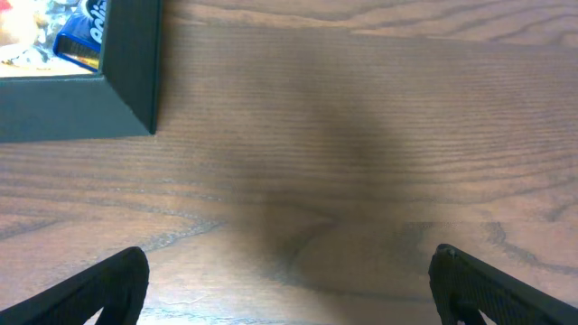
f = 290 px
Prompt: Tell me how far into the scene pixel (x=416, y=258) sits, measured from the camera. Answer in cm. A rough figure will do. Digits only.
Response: 22

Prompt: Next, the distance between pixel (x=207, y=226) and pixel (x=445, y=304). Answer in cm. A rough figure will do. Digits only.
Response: 16

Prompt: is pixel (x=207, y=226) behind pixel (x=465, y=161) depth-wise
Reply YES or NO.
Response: NO

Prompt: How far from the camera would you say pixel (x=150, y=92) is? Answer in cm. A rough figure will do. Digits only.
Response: 23

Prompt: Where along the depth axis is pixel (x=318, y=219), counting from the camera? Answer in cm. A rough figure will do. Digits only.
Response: 22

